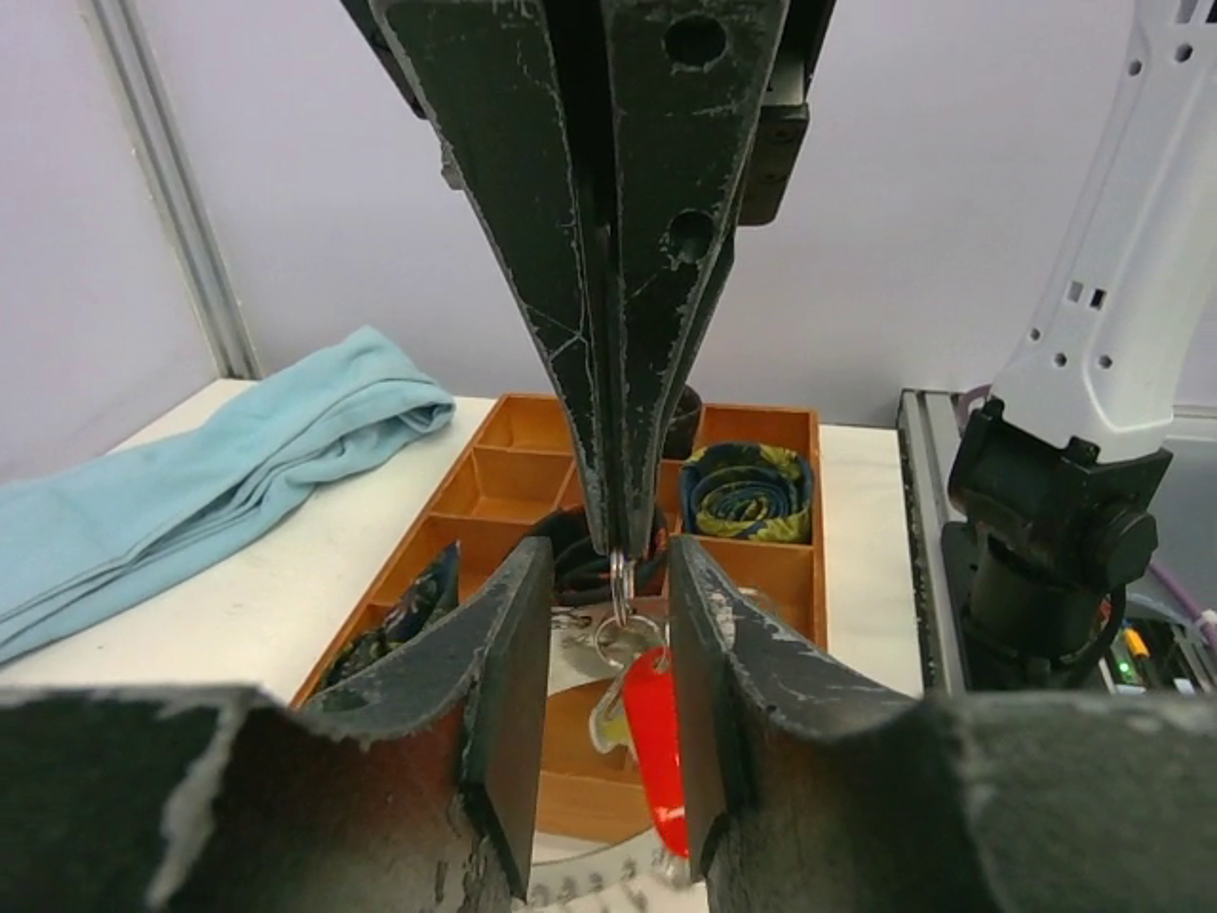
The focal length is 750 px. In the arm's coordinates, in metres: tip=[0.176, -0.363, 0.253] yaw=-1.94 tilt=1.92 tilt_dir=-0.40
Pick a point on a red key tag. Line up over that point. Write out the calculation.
Red key tag: pixel (649, 693)
Going straight down, the gripper lands at: (608, 551)
Gap right in the image ≈ 0.006 m
Gap up in the image ≈ 0.003 m
Image right, in the arm's axes = (cos(yaw), sin(yaw)) = (cos(-1.94), sin(-1.94)) = (-0.361, -0.933)
Image up, in the arm's axes = (-sin(yaw), cos(yaw)) = (0.933, -0.361)
Move = gap right · image right + gap up · image up = 0.006 · (-0.361, -0.933) + 0.003 · (0.933, -0.361) = (0.001, -0.007) m
Goal = tip + move = (0.176, -0.363) + (0.001, -0.007) = (0.177, -0.370) m
Distance to move = √(0.001² + (-0.007)²) = 0.007 m
Lined up already (within 0.02 m)? 0.007 < 0.02, so yes
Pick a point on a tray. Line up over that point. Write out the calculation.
Tray: pixel (514, 474)
Going straight down, the gripper lands at: (608, 551)
Gap right in the image ≈ -0.090 m
Gap up in the image ≈ 0.358 m
Image right, in the arm's axes = (cos(yaw), sin(yaw)) = (cos(-1.94), sin(-1.94)) = (-0.361, -0.933)
Image up, in the arm's axes = (-sin(yaw), cos(yaw)) = (0.933, -0.361)
Move = gap right · image right + gap up · image up = -0.090 · (-0.361, -0.933) + 0.358 · (0.933, -0.361) = (0.367, -0.045) m
Goal = tip + move = (0.176, -0.363) + (0.367, -0.045) = (0.543, -0.408) m
Distance to move = √(0.367² + (-0.045)²) = 0.370 m
Lined up already (within 0.02 m)? 0.370 ≥ 0.02, so no
